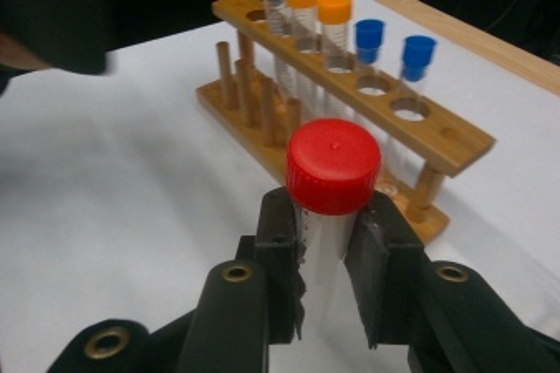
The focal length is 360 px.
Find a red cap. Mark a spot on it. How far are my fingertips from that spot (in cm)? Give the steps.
Where the fingertips would meet: at (316, 219), depth ≈ 11.2 cm
Red cap: at (333, 164), depth ≈ 6.5 cm
Forward = object depth - fingertip depth = 6.5 - 11.2 = -4.7 cm
Right of the fingertips ≈ 0.0 cm
Down from the fingertips ≈ -1.3 cm
Distance = √(forward² + right² + down²) = √((-4.7)² + 0.0² + (-1.3)²) = 4.9 cm
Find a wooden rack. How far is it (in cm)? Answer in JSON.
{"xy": [241, 96], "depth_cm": 28.1}
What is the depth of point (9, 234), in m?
0.25
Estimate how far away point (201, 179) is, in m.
0.29
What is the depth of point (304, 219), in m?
0.08
